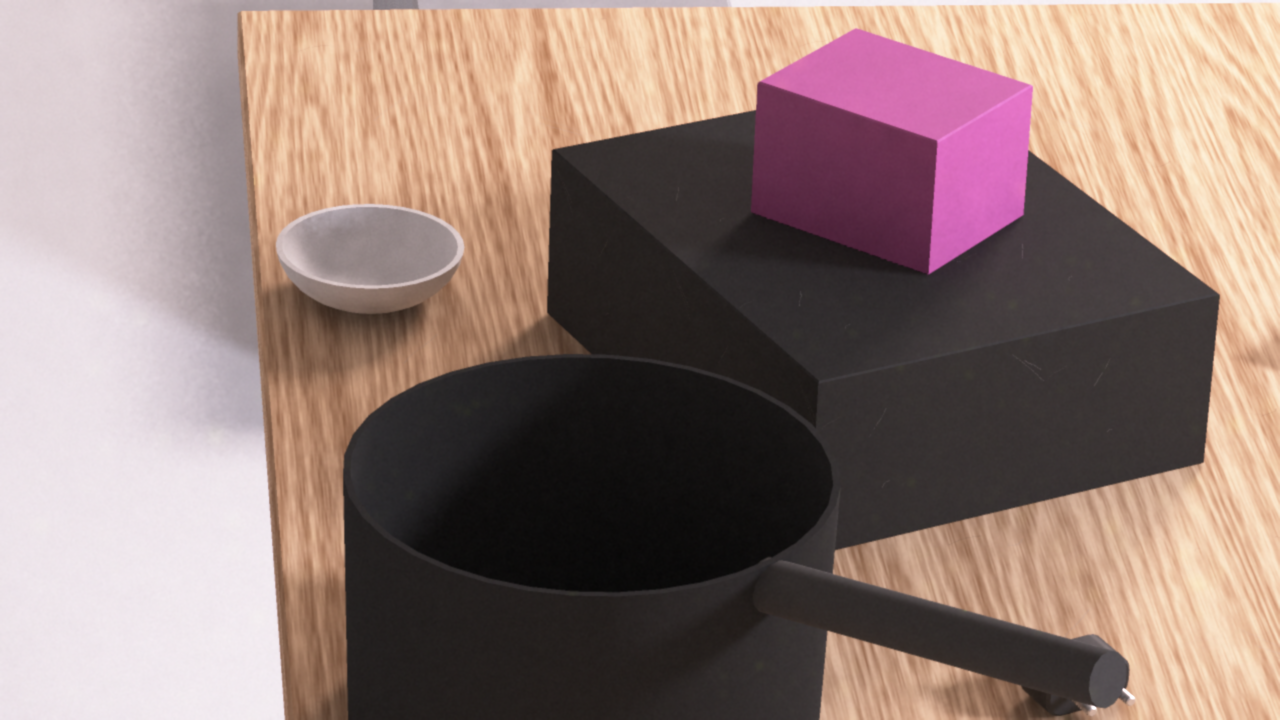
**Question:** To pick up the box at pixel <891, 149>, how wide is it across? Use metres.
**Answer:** 0.13 m

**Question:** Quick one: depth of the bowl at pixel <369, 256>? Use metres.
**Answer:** 2.48 m

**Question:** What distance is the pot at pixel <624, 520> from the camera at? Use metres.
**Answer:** 2.20 m

